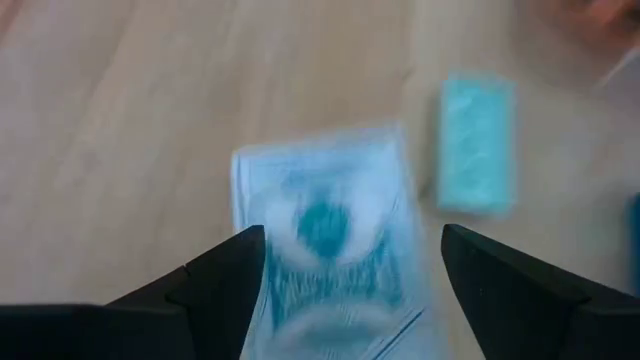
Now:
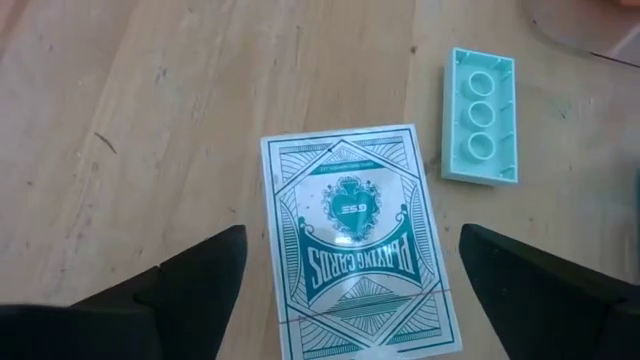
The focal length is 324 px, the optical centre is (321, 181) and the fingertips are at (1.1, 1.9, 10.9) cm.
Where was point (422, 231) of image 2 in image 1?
[403, 251]
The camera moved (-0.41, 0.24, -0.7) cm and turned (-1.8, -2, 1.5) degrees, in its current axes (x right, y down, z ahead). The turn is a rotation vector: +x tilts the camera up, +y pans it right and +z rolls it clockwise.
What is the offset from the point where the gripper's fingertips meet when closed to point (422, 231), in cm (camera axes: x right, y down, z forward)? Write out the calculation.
In image 1: (403, 251)
Lens distortion: small
Without the rotation = (403, 251) rotated by (1.8, 2, -1.5) degrees = (416, 239)
Parallax in y = 239 - 231 = 8 px, too small to triangulate
Estimated depth: about 12.7 cm
Right of the camera = (x - centre x) * depth / focal length = (422 - 321) * 12.7 / 324 = 4.0 cm
Down from the camera = (y - centre y) * depth / focal length = (231 - 181) * 12.7 / 324 = 2.0 cm
From the fingertips = (right, down, depth) - fingertips = (4.0, 2.0, 12.7) - (1.1, 1.9, 10.9) = (2.9, 0.1, 1.8) cm
Between the fingers? no
